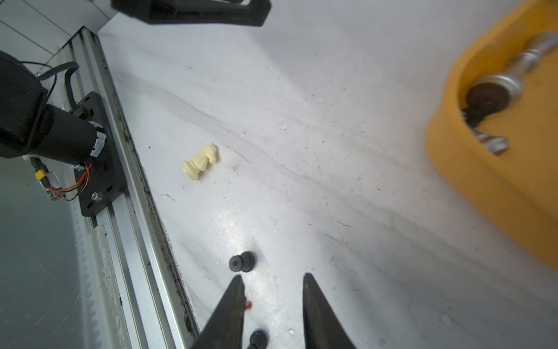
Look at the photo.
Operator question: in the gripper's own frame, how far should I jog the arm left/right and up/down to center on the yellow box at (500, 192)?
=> Right 13.1 cm; up 2.9 cm
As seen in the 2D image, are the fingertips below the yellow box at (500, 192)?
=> Yes
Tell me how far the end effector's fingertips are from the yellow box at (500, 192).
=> Roughly 13.9 cm
